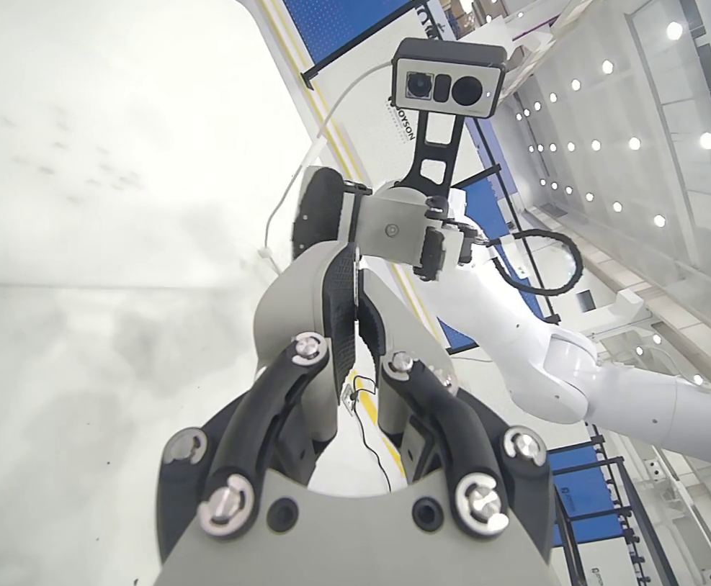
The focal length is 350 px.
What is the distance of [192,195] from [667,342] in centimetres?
907.6

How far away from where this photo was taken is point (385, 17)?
2.536 metres

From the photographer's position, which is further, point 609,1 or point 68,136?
point 609,1

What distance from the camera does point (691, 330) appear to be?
6124 millimetres

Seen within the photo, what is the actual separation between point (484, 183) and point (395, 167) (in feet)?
2.570

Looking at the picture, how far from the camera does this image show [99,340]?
0.714ft

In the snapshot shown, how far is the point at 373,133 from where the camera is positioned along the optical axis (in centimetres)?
295.0

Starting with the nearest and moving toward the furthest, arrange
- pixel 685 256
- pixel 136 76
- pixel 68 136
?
pixel 68 136
pixel 136 76
pixel 685 256

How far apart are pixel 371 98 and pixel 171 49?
2.855 metres

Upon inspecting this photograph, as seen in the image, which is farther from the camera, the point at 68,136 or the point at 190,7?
the point at 190,7

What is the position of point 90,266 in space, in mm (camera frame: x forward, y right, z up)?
(223, -174, 18)

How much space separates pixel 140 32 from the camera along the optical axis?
0.320m

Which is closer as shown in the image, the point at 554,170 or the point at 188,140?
the point at 188,140

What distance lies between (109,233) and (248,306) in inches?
5.63

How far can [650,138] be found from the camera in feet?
18.533

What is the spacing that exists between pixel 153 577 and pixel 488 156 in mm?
3135

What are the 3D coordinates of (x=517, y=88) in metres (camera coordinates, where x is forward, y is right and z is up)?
(7.084, 3.530, 4.444)

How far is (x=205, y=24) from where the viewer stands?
1.425ft

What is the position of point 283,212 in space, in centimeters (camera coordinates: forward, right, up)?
(47.7, -10.0, 11.2)

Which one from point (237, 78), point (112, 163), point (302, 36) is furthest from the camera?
point (302, 36)

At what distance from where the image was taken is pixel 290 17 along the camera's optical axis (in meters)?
2.712

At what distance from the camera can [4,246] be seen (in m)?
0.182

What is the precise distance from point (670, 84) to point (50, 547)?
8137 mm
